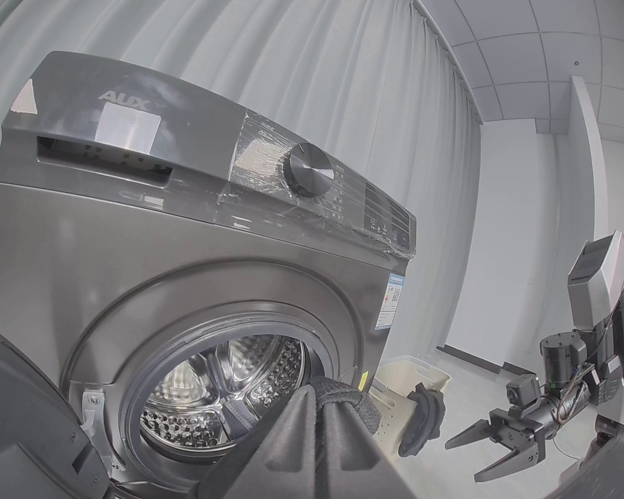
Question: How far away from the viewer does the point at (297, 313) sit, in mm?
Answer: 274mm.

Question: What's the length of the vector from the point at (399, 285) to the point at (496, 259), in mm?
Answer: 2332mm.

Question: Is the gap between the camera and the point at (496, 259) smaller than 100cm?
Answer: No.

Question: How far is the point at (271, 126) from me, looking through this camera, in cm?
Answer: 21.4cm.

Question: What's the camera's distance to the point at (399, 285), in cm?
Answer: 41.5cm.

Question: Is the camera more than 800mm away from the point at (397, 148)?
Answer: Yes.

